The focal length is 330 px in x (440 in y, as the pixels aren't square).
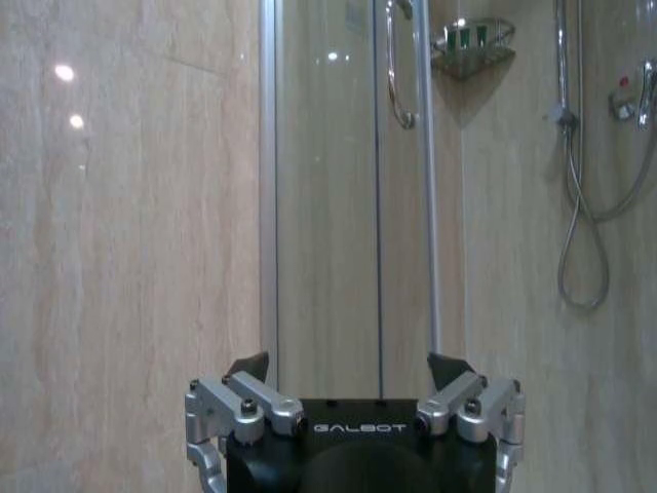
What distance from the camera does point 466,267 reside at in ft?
4.22

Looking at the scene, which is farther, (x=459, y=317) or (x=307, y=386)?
(x=459, y=317)

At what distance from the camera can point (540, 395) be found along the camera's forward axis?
107.0cm

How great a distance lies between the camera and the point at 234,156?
0.79m

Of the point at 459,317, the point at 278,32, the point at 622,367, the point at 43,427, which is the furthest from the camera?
the point at 459,317

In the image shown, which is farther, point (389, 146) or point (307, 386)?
point (307, 386)

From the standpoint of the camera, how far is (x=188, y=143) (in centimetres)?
73.0

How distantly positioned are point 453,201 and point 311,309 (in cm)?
70.3

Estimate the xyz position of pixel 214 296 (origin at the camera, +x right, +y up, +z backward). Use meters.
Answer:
(-0.270, -0.071, -0.752)

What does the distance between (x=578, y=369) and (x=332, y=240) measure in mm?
791

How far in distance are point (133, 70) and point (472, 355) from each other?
1234mm

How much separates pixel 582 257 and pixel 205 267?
3.440 ft

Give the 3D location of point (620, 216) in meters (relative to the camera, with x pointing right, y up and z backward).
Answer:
(0.788, 0.079, -0.918)

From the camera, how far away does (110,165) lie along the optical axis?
64.7 centimetres

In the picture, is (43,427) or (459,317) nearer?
(43,427)

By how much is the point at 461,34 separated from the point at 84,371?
4.246 feet

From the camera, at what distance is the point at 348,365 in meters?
0.90

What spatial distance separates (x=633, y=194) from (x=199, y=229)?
3.661 ft

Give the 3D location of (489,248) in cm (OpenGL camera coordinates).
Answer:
(56.4, 1.7, -121.4)

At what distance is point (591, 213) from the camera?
96.9 cm

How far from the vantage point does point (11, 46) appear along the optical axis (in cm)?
57.3

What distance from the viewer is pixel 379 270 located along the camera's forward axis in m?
0.52

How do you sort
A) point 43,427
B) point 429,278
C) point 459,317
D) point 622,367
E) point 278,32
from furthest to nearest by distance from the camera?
point 459,317 > point 622,367 > point 278,32 > point 43,427 > point 429,278
